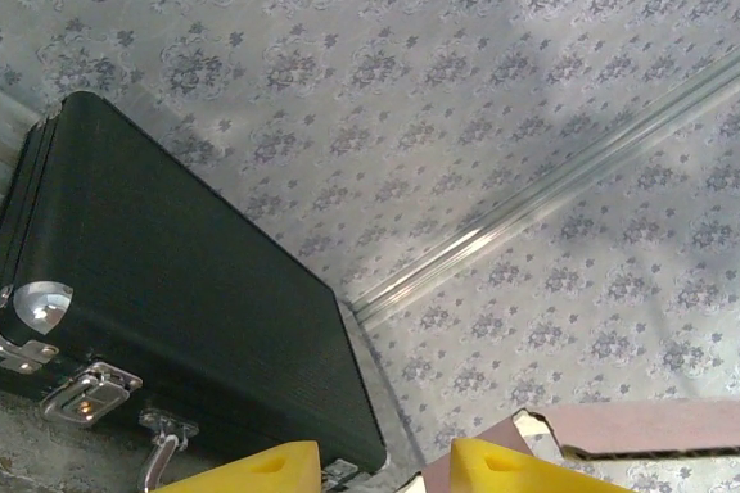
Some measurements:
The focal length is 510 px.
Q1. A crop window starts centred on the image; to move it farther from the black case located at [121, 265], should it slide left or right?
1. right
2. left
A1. 1

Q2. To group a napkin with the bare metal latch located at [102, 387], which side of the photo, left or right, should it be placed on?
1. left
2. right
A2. 1

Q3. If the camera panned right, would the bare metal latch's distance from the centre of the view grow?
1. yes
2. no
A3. 1

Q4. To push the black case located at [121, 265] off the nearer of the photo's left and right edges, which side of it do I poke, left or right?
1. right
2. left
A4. 1

